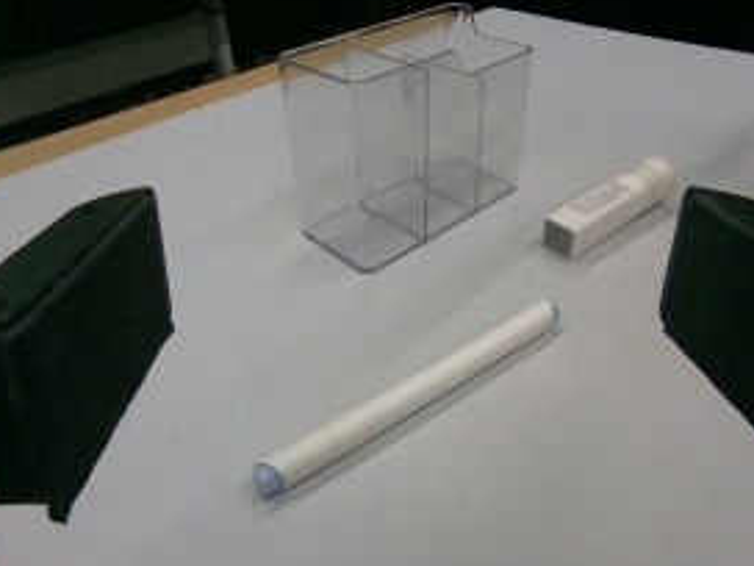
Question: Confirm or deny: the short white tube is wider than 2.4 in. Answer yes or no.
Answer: no

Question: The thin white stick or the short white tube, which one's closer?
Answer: thin white stick

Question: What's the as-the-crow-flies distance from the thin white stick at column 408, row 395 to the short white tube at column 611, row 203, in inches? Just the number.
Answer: 6.3

